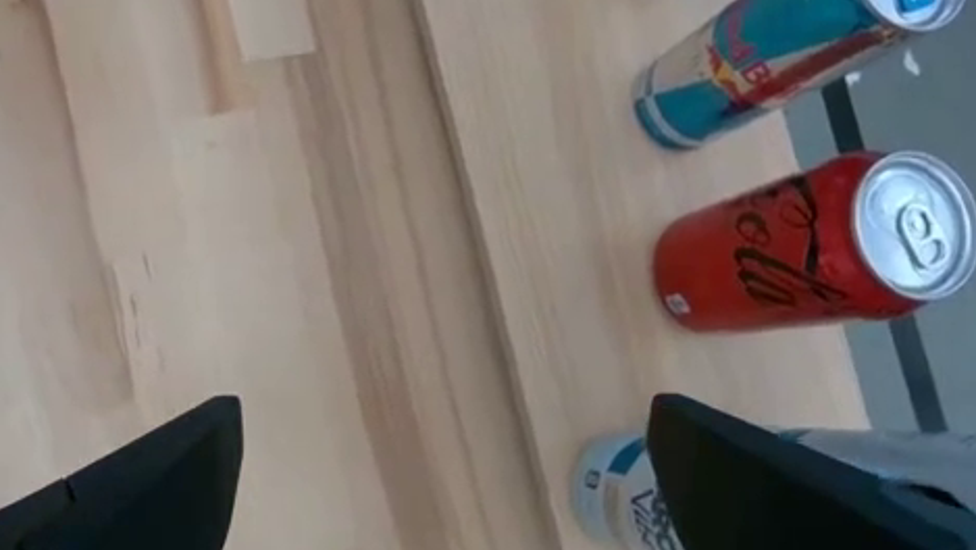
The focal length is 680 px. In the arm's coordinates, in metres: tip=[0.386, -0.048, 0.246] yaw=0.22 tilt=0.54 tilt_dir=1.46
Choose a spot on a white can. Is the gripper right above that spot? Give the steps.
White can: at (619, 505)
Spot straight below the gripper: (317, 408)
Gap right in the image ≈ 0.124 m
Gap up in the image ≈ -0.041 m
Image right, in the arm's axes = (cos(yaw), sin(yaw)) = (cos(0.22), sin(0.22)) = (0.976, 0.218)
Image up, in the arm's axes = (-sin(yaw), cos(yaw)) = (-0.218, 0.976)
Move = gap right * image right + gap up * image up = 0.124 * (0.976, 0.218) + (-0.041) * (-0.218, 0.976) = (0.130, -0.013) m
New position = tip + move = (0.386, -0.048) + (0.130, -0.013) = (0.516, -0.061) m
Distance to move = sqrt(0.130^2 + (-0.013)^2) = 0.131 m
Lined up (within 0.02 m)? 0.131 >= 0.02, so no
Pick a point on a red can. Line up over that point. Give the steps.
Red can: at (850, 240)
Spot straight below the gripper: (317, 408)
Gap right in the image ≈ 0.174 m
Gap up in the image ≈ 0.059 m
Image right, in the arm's axes = (cos(yaw), sin(yaw)) = (cos(0.22), sin(0.22)) = (0.976, 0.218)
Image up, in the arm's axes = (-sin(yaw), cos(yaw)) = (-0.218, 0.976)
Move = gap right * image right + gap up * image up = 0.174 * (0.976, 0.218) + 0.059 * (-0.218, 0.976) = (0.157, 0.096) m
New position = tip + move = (0.386, -0.048) + (0.157, 0.096) = (0.543, 0.048) m
Distance to move = sqrt(0.157^2 + 0.096^2) = 0.184 m
Lined up to begin with (within 0.02 m)? 0.184 >= 0.02, so no
